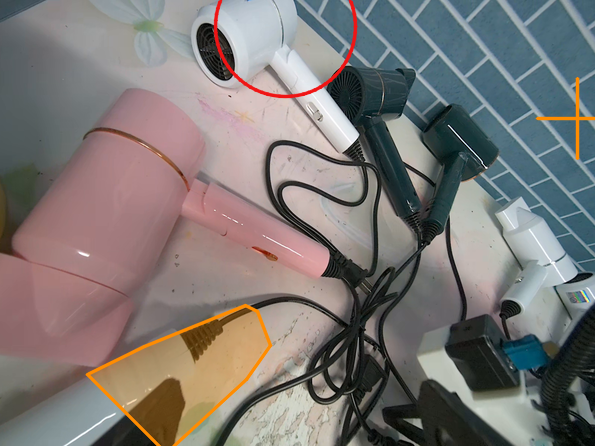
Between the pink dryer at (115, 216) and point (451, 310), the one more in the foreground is the pink dryer at (115, 216).
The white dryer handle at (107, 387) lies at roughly thirteen centimetres from the camera.
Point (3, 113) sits nineteen centimetres from the camera.
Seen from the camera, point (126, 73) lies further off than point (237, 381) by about five centimetres.
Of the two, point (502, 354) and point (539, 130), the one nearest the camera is point (502, 354).
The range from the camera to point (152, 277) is nineteen centimetres.
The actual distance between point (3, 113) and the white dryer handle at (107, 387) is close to nineteen centimetres.
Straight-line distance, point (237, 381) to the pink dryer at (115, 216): fourteen centimetres.
